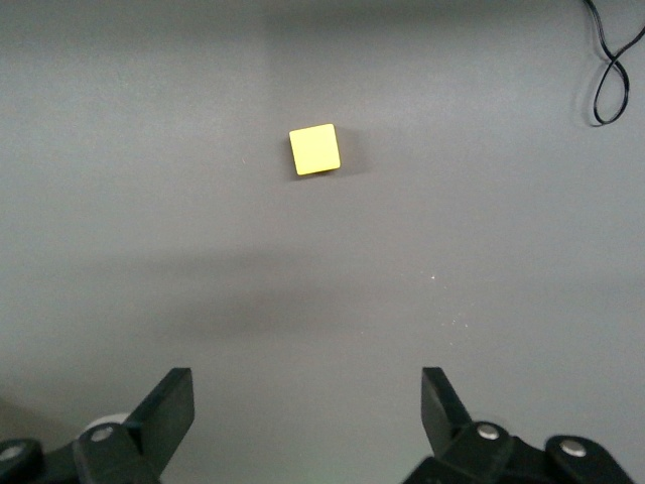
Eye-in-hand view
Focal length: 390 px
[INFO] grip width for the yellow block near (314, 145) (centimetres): 4.9
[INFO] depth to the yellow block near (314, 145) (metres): 0.441
